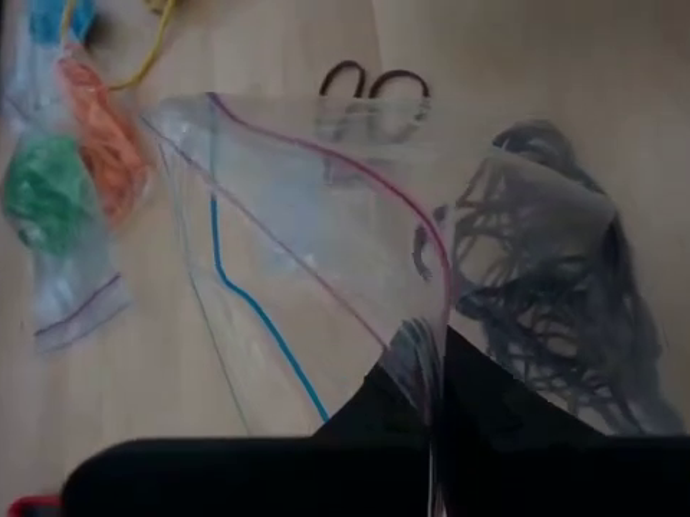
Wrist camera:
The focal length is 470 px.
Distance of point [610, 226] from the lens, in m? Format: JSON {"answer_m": 0.180}
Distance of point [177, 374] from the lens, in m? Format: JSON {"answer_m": 0.312}
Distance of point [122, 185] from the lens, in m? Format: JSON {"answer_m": 0.364}
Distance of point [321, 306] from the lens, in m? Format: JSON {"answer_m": 0.257}
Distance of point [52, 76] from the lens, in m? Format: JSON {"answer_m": 0.386}
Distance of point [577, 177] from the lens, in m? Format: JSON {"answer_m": 0.190}
